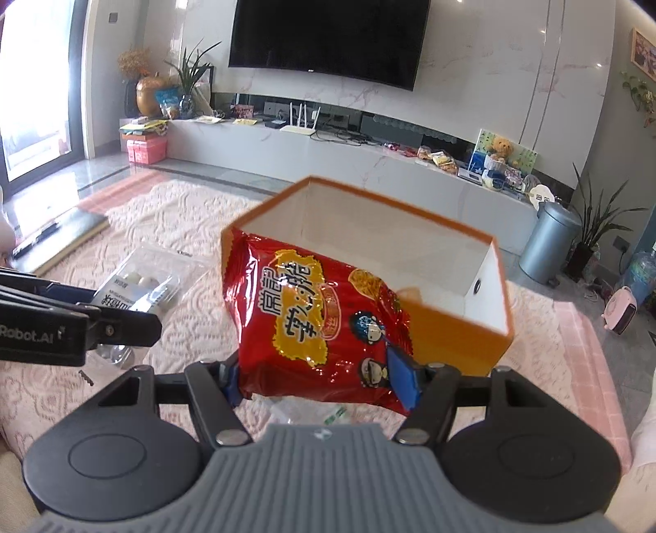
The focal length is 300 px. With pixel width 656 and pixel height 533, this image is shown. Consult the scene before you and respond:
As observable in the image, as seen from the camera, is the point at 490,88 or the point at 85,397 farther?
the point at 490,88

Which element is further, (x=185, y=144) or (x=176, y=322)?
(x=185, y=144)

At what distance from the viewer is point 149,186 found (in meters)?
0.610

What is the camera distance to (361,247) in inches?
18.55

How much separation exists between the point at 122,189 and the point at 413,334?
2.261ft

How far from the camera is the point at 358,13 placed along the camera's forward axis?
1209mm

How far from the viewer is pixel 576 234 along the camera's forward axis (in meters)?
1.146

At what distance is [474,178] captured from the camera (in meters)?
1.480

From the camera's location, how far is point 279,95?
172.7 cm

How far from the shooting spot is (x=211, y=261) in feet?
1.400

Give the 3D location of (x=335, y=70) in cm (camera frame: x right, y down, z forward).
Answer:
(6.6, -115.7, 145.3)

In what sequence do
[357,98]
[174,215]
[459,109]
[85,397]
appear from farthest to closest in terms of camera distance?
[357,98] > [459,109] > [174,215] > [85,397]

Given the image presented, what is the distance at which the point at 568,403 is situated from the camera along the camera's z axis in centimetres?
29.6

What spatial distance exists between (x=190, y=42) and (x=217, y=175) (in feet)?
3.771

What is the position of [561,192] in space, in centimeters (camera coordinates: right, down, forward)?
(148.8, -52.7, 144.5)

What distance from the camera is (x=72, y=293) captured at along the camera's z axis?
143 millimetres

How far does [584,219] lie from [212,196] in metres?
1.958

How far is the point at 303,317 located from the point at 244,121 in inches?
78.28

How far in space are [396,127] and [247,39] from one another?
1102 millimetres

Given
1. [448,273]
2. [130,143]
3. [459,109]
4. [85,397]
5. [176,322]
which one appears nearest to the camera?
[85,397]

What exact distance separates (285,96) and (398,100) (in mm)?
714

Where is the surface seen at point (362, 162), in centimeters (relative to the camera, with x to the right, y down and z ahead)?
(21.0, -61.2, 157.7)

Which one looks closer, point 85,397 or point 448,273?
point 85,397
